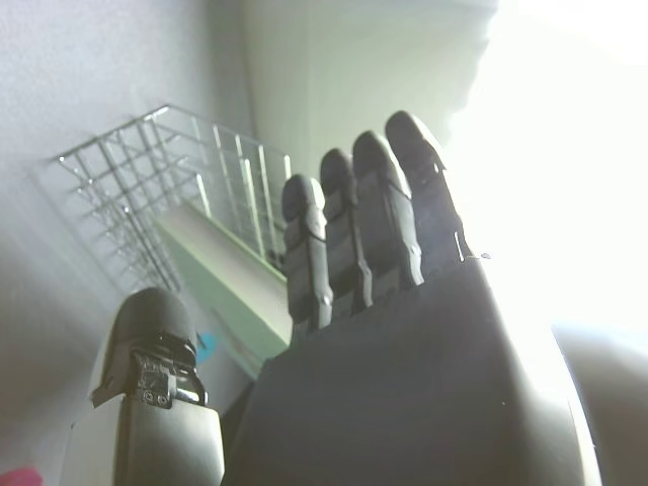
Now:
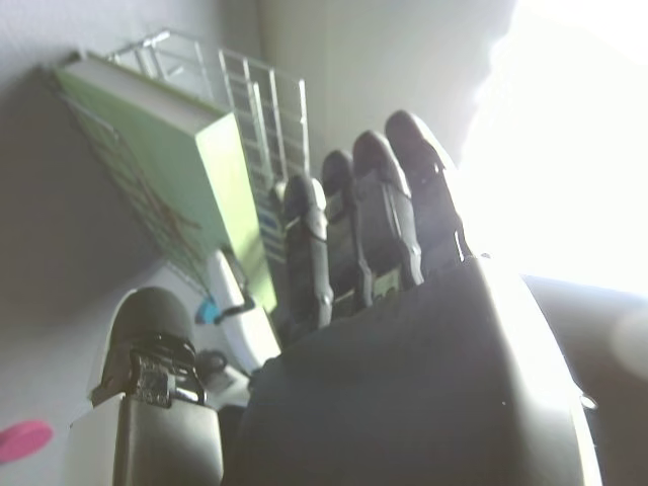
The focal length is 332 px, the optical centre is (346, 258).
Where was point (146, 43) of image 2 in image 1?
[147, 117]
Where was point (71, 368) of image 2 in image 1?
[64, 415]
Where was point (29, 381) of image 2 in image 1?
[23, 430]
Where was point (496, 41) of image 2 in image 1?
[458, 113]
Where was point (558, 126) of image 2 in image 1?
[516, 182]
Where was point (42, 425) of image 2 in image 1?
[33, 473]
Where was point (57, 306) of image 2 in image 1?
[54, 356]
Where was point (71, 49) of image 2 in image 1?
[81, 128]
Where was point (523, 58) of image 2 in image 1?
[482, 127]
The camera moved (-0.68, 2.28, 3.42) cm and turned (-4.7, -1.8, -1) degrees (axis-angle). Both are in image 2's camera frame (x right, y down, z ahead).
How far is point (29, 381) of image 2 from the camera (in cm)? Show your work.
In image 1: (23, 430)
Lens distortion: too large to triangulate
Depth by eye ≈ 38.5 cm
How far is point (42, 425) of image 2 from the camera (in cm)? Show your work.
In image 1: (33, 473)
Lens distortion: too large to triangulate
Depth by eye ≈ 42.8 cm
